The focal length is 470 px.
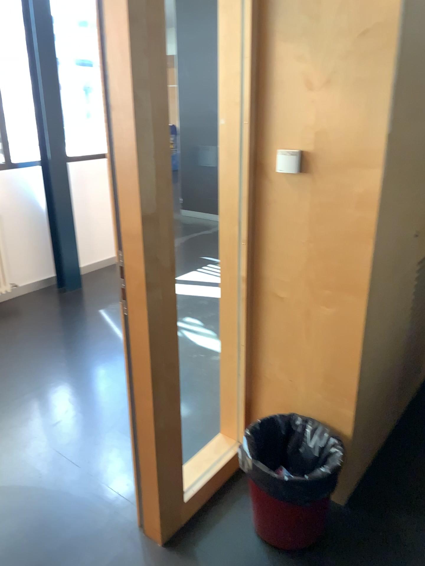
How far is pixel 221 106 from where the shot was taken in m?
1.74

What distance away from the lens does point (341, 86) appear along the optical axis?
148 centimetres

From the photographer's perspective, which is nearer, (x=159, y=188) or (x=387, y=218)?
(x=159, y=188)

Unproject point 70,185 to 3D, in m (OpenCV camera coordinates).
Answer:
(-1.29, -0.84, 4.32)

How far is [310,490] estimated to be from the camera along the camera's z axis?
171cm

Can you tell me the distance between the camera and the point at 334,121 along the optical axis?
1.53 meters

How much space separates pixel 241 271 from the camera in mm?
1885

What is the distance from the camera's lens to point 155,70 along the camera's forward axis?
1.27 metres

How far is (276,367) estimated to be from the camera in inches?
77.4

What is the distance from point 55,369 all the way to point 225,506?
4.90 feet

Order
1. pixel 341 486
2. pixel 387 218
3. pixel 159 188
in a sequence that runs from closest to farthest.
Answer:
pixel 159 188 → pixel 387 218 → pixel 341 486

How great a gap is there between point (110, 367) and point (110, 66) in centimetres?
209

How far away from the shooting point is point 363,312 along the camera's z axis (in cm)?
169

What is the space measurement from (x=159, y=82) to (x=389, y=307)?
1.25m

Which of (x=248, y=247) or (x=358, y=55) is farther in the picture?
(x=248, y=247)

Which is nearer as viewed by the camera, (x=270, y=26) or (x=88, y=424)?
(x=270, y=26)

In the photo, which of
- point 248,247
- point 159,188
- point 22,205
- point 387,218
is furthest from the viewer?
point 22,205

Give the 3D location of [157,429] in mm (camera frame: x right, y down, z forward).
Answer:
(-187, 523, 1620)

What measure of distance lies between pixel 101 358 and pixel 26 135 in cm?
200

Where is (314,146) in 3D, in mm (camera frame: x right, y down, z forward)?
(347, -443, 1594)

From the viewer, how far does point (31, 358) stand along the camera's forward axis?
3082 millimetres

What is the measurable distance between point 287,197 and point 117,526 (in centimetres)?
143

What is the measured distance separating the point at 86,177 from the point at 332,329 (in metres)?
3.43
